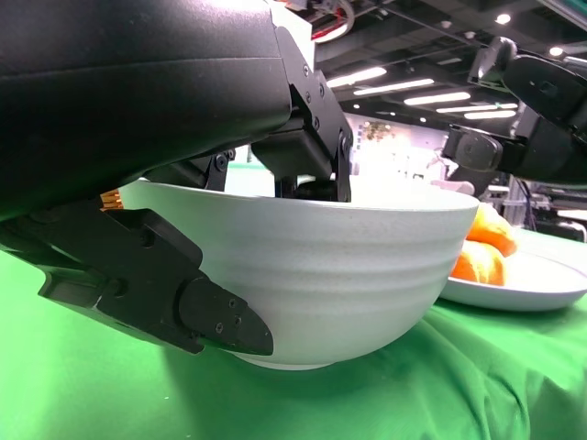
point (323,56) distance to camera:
202 inches
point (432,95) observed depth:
208 inches
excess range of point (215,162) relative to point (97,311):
3 inches
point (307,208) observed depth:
5 inches
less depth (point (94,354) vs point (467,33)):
point (94,354)
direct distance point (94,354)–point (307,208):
6 inches
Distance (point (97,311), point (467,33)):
215 inches
